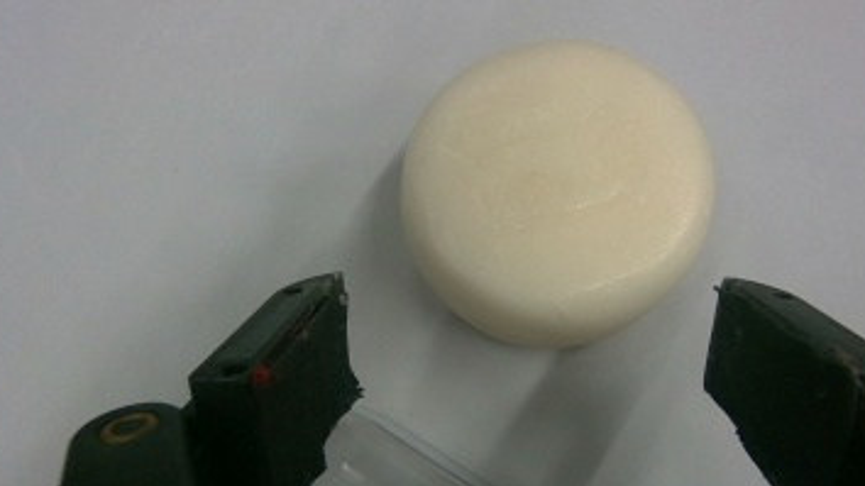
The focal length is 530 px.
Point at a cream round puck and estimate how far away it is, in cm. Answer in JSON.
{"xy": [558, 189], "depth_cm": 10.6}
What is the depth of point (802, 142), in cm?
14.7
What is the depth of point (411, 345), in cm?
13.6
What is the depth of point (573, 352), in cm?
13.5
